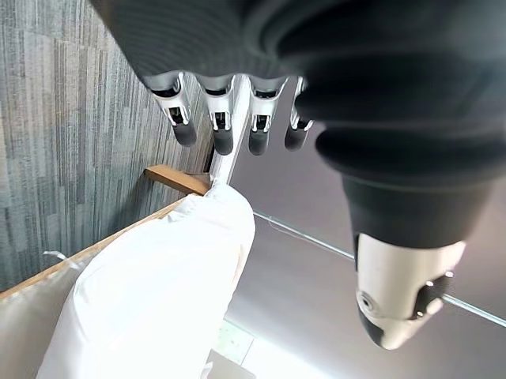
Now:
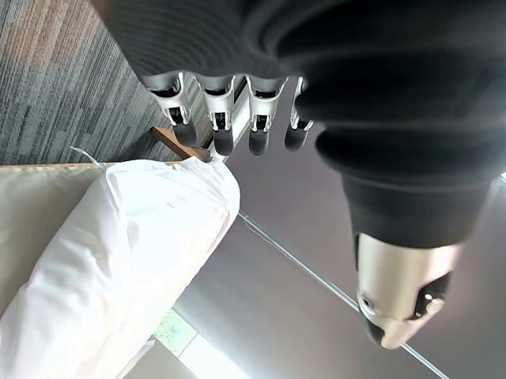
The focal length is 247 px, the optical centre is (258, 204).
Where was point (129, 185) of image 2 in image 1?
[108, 286]
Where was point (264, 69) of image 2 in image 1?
on the gripper
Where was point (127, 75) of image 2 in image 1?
[97, 135]
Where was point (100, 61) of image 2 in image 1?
[61, 136]
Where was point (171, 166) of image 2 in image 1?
[167, 216]
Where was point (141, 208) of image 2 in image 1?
[126, 310]
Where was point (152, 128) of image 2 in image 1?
[145, 170]
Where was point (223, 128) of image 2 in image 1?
on the gripper
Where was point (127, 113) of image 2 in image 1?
[113, 168]
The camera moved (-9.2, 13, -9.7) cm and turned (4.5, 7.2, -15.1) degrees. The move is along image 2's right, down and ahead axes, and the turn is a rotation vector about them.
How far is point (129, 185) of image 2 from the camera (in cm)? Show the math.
In image 1: (108, 286)
Lens distortion: small
Corrected for the turn = (108, 286) rotated by (-4.5, -7.2, 15.1) degrees = (36, 265)
Parallax in x = 36 - 129 = -93 px
Pixels from centre = 36 - 258 = -222 px
Depth = (focal length * move right - pixels from centre * move ahead) / parallax = (247 * (-9.2) - (-222) * (-9.7)) / (-93) = (-2272.4 - 2153.4) / (-93) = -4425.8 / (-93) = 47.6 cm
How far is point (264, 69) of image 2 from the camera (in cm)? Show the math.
In image 1: it moves with the camera, so can't triangulate
Depth by eye ≈ 7.7 cm
